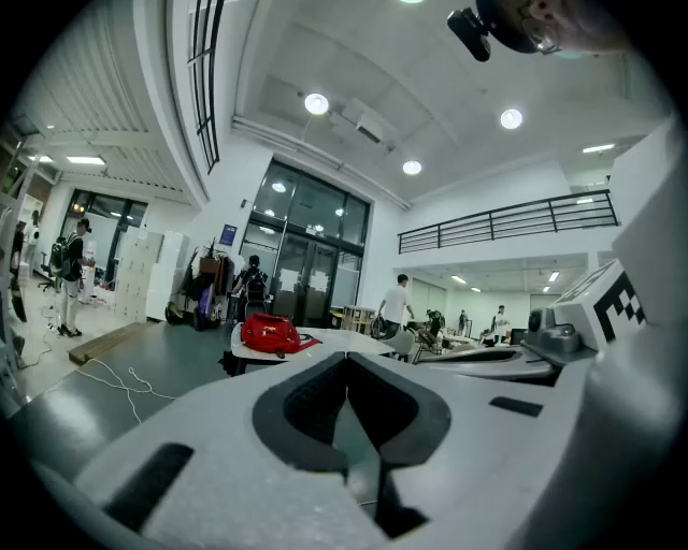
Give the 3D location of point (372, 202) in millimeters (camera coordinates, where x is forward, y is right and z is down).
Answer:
(5300, 989, -2506)

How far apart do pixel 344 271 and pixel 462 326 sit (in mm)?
5733

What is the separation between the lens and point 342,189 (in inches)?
195.67

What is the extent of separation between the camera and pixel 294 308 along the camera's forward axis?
4.07 metres

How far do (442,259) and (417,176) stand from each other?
8.758ft

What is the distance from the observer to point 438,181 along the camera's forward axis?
13.969ft

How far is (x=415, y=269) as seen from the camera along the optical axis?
5.17 m

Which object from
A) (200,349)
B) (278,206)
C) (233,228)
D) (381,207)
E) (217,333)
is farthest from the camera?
(381,207)

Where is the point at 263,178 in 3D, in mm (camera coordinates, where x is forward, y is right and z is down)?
(3701, -2122, -2557)

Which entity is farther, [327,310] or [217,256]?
[327,310]

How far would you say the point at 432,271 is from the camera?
196.09 inches

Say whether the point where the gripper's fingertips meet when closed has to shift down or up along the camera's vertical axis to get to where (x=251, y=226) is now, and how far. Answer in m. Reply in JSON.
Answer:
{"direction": "up", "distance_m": 1.239}

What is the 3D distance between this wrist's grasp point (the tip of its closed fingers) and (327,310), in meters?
4.53

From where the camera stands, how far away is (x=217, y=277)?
8.538 feet

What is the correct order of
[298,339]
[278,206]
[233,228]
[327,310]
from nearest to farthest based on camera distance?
[298,339]
[233,228]
[278,206]
[327,310]

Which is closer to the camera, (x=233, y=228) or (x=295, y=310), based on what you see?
(x=233, y=228)

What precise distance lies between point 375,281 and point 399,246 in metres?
1.70

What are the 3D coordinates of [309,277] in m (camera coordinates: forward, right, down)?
(4.306, -0.934, 0.078)

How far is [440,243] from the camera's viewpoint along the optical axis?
14.197ft

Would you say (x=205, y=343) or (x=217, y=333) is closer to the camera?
(x=205, y=343)

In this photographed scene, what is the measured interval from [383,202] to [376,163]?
140.8 cm

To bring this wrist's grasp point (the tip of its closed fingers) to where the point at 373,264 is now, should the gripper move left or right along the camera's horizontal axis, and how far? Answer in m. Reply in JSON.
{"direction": "right", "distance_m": 0.927}

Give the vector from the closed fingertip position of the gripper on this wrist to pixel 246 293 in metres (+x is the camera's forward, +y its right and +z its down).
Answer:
(2.008, -1.396, 0.219)

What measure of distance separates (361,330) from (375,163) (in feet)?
15.36

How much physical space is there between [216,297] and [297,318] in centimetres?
201.3

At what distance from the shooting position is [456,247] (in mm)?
3885

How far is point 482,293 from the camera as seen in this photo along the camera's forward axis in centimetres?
568.6
